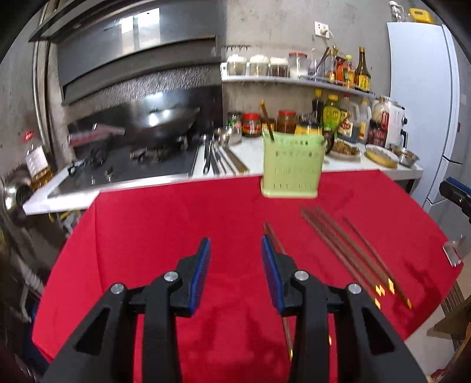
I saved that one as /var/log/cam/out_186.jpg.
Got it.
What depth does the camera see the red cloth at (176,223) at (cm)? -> It's roughly 34.9 centimeters from the lens.
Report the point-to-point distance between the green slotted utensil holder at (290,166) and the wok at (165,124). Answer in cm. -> About 38.1 centimeters, straight-line.
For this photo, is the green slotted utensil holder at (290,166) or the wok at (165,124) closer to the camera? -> I'd say the green slotted utensil holder.
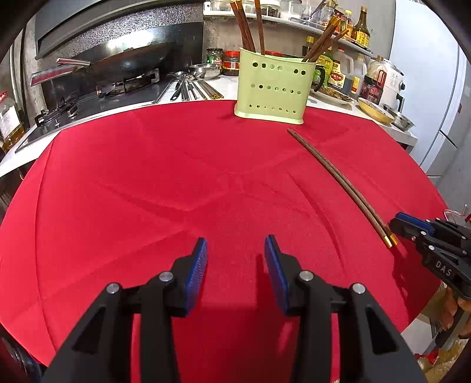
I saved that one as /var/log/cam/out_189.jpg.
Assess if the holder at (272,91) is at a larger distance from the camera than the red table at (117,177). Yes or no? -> Yes.
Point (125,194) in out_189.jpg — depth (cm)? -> Looks like 18.0 centimeters.
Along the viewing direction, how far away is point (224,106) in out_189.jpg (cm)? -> Close to 34.9 centimeters.
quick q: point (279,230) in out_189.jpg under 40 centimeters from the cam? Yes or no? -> Yes.
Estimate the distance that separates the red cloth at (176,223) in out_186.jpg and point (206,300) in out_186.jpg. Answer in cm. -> My estimate is 17.6 centimeters.
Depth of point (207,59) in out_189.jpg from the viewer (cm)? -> Roughly 57.9 centimeters.
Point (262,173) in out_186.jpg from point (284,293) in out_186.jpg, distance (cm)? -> Somewhere around 46.8 centimeters.
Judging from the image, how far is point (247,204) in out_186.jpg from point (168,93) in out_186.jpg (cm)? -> I get 67.3 centimeters.
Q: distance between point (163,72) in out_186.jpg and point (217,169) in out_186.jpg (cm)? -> It's about 56.9 centimeters.
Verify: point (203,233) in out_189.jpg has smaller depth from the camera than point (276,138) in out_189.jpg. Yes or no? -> Yes.
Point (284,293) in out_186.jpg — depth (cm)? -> The camera is 6.9 centimeters from point (284,293) in out_186.jpg.
